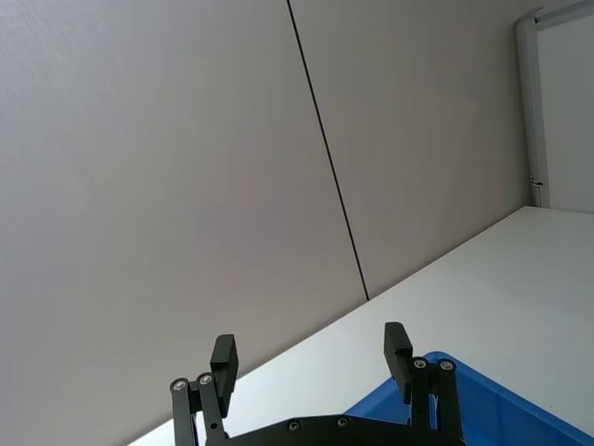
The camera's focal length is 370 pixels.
<question>Please determine how far apart the surface at [578, 336] and the surface at [19, 205] are.
[A] 194 millimeters
[B] 627 millimeters
[C] 1128 millimeters
[D] 349 millimeters</question>
<answer>[B] 627 millimeters</answer>
<question>Range to the surface at [178, 46]?
[A] 816 millimeters
[B] 220 millimeters
[C] 423 millimeters
[D] 114 millimeters</question>
<answer>[C] 423 millimeters</answer>
<question>Between the surface at [73, 365] and the surface at [403, 263], what's the distance?
[A] 500 millimeters
[B] 182 millimeters
[C] 830 millimeters
[D] 302 millimeters</question>
<answer>[A] 500 millimeters</answer>
<question>How far apart are the surface at [335, 160] and the surface at [178, 46] in real space, point to point?
[A] 255 millimeters
[B] 1393 millimeters
[C] 791 millimeters
[D] 449 millimeters</question>
<answer>[A] 255 millimeters</answer>
<question>For this image, determine the depth of the surface at [578, 336].
[A] 89 millimeters
[B] 192 millimeters
[C] 412 millimeters</question>
<answer>[C] 412 millimeters</answer>
<question>The surface at [335, 160] or the surface at [403, 263]: which one is nearer the camera?
[A] the surface at [335, 160]
[B] the surface at [403, 263]</question>
<answer>[A] the surface at [335, 160]</answer>
<question>Could you check if the surface at [19, 205] is closer to the camera than 200 millimeters?
[A] Yes
[B] No</question>
<answer>[B] No</answer>
<question>How far away from the viewer does the surface at [73, 365] sit?
[A] 299 millimeters
[B] 420 millimeters</question>
<answer>[B] 420 millimeters</answer>
